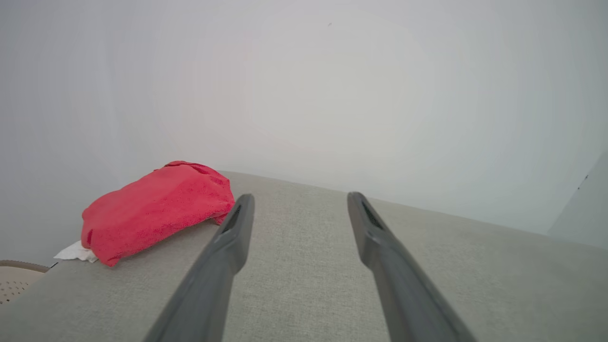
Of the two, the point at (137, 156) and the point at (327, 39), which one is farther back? point at (137, 156)
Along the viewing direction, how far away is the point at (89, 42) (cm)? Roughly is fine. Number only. 56
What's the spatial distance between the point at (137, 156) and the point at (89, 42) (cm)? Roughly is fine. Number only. 32
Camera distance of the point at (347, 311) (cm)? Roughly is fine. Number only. 25
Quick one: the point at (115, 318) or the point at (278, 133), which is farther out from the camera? point at (278, 133)
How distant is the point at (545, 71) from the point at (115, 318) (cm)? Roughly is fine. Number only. 90
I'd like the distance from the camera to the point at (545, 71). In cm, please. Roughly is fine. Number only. 51
